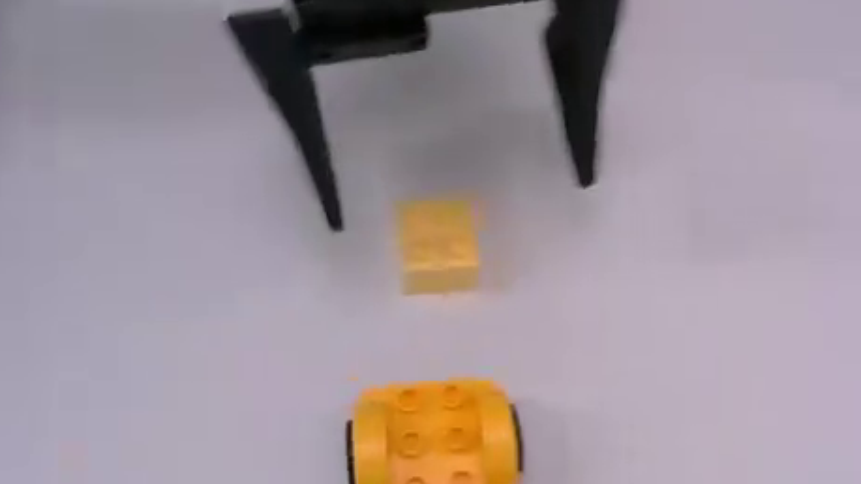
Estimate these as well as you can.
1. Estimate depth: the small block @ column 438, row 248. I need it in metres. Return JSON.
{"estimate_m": 0.302}
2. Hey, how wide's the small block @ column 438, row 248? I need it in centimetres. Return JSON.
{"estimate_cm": 3.3}
